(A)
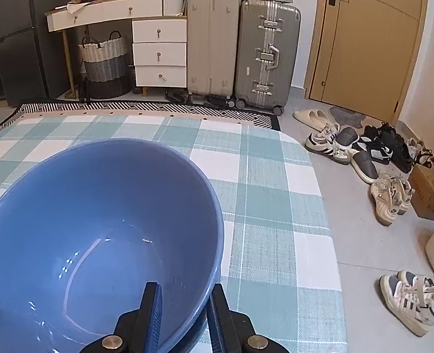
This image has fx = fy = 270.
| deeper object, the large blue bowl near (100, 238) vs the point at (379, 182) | The point at (379, 182). |
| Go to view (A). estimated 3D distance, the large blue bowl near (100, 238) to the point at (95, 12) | 1.96m. |
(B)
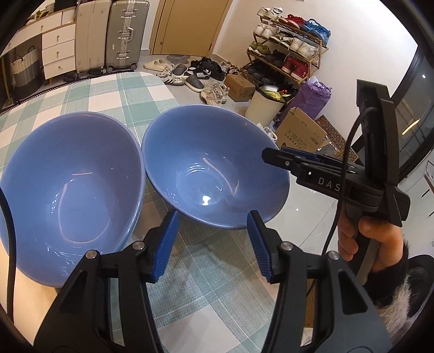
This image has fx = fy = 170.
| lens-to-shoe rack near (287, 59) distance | 1.30m. |
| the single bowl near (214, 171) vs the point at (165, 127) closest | The point at (165, 127). |
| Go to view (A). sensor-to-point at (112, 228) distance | 0.20m. |
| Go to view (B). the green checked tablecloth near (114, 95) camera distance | 0.36m. |
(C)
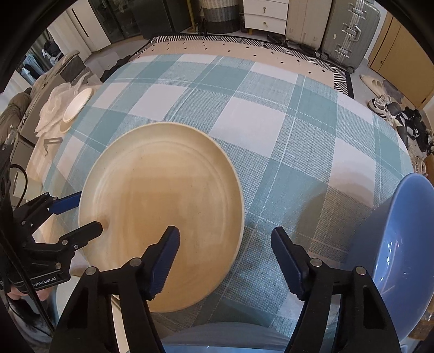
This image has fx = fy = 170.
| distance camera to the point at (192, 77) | 0.25m. |
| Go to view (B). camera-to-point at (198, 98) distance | 1.57m. |
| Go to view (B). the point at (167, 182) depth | 0.22m. |
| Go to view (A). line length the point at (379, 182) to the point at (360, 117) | 1.20m. |
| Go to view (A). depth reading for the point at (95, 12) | 1.50m. |
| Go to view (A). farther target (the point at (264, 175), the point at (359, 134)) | The point at (359, 134). |
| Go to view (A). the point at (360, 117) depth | 2.24m. |
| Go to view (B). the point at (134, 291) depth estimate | 0.05m. |
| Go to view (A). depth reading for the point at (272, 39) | 1.56m. |
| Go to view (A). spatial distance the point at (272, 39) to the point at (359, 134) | 0.95m. |
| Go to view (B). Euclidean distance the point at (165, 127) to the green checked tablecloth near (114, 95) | 0.28m. |
